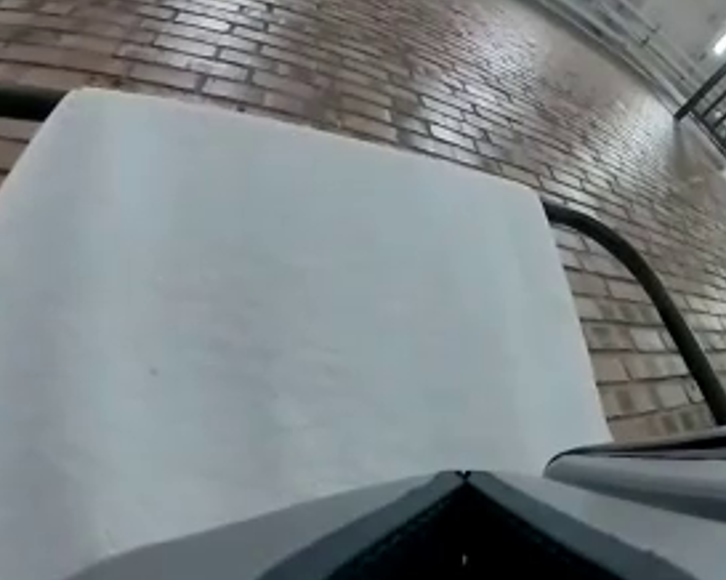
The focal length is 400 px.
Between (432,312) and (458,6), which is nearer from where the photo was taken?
(432,312)

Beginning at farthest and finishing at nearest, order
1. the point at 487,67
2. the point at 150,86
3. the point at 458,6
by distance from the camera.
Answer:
1. the point at 458,6
2. the point at 487,67
3. the point at 150,86

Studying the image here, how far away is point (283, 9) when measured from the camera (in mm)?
911

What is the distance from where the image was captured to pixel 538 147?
100.1 cm

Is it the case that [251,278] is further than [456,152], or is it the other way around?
[456,152]

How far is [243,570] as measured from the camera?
6.8 cm

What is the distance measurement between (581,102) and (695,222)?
0.74 m

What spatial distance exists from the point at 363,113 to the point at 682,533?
80.7cm

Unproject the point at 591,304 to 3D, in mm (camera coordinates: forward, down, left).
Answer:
(675, 30, -428)

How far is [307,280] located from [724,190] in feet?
10.48

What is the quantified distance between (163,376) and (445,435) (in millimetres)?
150

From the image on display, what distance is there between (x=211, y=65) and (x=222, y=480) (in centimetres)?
73.0

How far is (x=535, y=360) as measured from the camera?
10.42 inches

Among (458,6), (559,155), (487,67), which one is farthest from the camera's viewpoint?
(458,6)

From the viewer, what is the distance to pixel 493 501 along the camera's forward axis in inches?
3.39

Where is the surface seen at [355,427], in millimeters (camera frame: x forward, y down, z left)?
(206, 71, 6)

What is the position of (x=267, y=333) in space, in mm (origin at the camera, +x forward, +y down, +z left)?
(219, 23, 52)

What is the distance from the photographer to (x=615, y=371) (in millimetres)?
594

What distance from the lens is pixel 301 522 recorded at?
0.08 meters

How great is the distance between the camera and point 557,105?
1309mm

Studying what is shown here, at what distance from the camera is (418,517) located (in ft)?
0.28

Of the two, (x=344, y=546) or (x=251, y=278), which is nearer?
(x=344, y=546)

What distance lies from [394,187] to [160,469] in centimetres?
24.2
